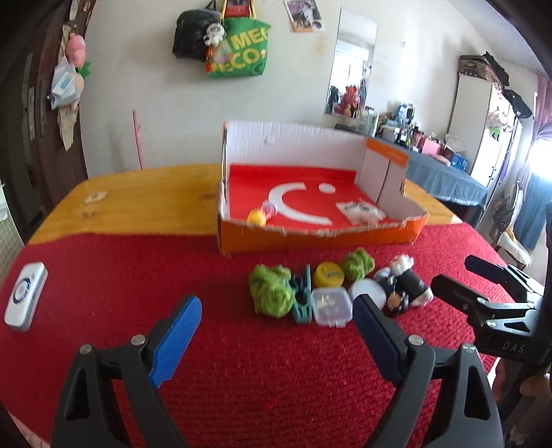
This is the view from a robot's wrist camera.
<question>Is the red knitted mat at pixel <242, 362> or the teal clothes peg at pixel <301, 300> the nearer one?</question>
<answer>the red knitted mat</answer>
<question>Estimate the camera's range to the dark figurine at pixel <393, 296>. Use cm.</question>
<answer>17.4 cm</answer>
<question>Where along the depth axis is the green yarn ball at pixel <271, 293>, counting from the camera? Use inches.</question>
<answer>6.1 in</answer>
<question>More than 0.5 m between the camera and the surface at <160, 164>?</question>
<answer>yes</answer>
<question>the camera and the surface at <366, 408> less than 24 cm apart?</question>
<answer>yes</answer>
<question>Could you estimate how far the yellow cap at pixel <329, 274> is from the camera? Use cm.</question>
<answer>19.7 cm</answer>
